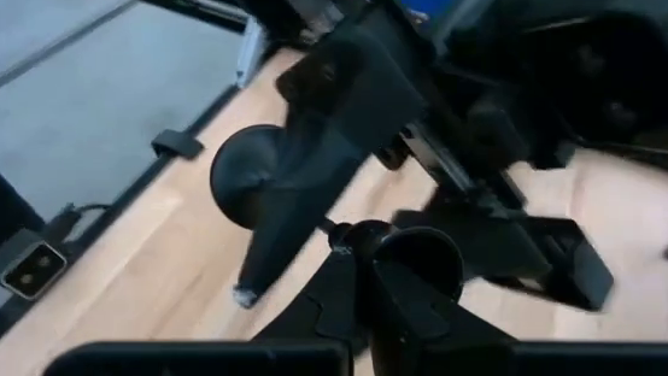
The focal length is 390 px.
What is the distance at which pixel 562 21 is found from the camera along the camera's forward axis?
10.2 cm

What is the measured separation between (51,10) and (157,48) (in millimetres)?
840

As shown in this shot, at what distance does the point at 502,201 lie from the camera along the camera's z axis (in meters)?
0.145

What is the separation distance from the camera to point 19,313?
0.329 metres

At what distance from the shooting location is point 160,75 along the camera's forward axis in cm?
192.6

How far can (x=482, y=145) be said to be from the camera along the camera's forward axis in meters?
0.131

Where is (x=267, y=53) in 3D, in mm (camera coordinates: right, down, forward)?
(-100, -200, 578)

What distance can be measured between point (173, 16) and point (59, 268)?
7.627 ft

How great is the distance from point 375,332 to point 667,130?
9.1 centimetres

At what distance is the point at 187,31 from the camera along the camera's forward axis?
7.153ft

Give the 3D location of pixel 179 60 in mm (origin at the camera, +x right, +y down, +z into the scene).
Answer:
(-812, -665, 2009)

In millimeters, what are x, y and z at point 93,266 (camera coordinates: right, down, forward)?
(-230, 75, 360)

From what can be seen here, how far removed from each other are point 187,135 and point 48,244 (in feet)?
0.621

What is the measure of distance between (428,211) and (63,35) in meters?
2.663

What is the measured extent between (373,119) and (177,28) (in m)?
2.453

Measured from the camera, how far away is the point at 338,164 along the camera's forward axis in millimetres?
110

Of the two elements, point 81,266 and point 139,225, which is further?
point 139,225

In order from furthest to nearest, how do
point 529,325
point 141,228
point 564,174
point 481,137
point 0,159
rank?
1. point 0,159
2. point 564,174
3. point 141,228
4. point 529,325
5. point 481,137

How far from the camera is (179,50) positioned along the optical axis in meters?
2.070

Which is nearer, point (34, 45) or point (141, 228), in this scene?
point (141, 228)

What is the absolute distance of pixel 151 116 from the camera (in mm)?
1744

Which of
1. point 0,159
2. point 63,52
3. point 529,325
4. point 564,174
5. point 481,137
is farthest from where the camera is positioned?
point 63,52

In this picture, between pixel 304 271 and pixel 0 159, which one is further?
pixel 0 159
